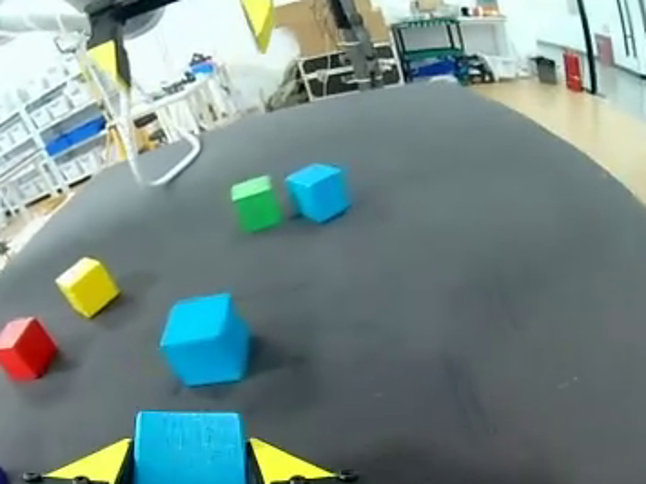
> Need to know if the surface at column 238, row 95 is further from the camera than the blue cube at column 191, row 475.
yes
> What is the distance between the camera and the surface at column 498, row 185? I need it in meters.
0.276 meters.
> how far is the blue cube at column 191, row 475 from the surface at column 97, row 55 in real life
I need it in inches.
Just about 9.7 inches.
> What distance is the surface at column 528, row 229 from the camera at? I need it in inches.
Its depth is about 8.8 inches.
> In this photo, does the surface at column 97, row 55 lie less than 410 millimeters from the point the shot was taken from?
yes
